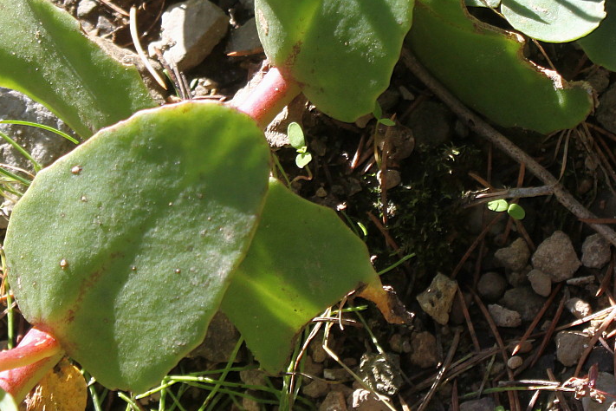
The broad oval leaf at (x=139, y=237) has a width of 59 millimetres.
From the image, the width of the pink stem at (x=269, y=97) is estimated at 8 millimetres.
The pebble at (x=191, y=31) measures 16 millimetres across.
